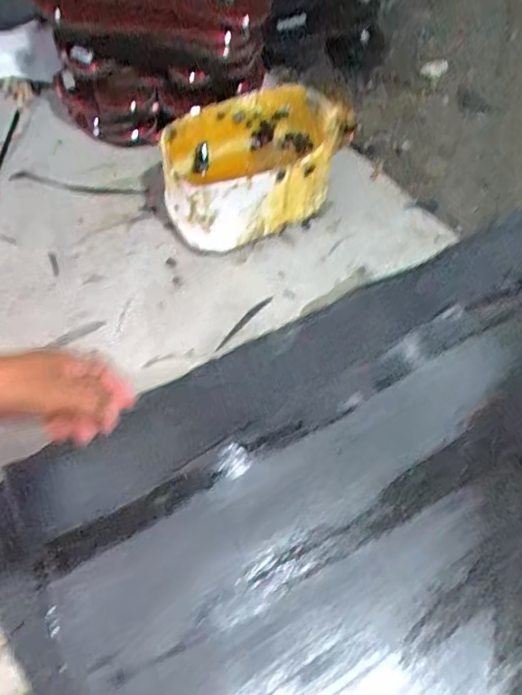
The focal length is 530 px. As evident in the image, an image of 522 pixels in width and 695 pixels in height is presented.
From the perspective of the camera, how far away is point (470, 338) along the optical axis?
0.577 metres

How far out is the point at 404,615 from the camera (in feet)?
1.481

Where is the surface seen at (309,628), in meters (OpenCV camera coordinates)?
(0.041, 0.237, 0.442)

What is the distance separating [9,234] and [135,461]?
325 mm

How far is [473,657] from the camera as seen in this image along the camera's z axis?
43.9 centimetres

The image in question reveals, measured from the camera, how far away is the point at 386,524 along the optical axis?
1.596 feet

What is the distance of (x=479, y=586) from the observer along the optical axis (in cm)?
46.5

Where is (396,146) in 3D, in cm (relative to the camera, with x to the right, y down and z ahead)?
(19.0, -28.0, 73.3)

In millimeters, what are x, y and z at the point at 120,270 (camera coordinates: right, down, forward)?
(-162, -89, 605)

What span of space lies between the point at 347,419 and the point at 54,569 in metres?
0.298

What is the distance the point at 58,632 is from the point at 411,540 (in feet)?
1.024

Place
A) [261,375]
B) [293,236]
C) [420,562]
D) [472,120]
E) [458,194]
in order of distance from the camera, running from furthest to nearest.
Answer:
[472,120] → [458,194] → [293,236] → [261,375] → [420,562]

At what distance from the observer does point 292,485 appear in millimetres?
492

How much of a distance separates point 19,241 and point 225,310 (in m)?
0.260

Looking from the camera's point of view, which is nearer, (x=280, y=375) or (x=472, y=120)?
(x=280, y=375)

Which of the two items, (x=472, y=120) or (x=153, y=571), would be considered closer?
(x=153, y=571)

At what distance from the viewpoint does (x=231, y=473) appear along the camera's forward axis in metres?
0.491

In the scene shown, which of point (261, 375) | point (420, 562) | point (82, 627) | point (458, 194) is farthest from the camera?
point (458, 194)

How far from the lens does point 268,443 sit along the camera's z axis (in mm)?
507

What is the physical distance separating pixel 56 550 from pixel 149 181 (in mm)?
424

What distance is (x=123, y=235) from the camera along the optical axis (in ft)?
2.037

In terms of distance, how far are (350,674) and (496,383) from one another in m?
0.317

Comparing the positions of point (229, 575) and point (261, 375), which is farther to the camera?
point (261, 375)
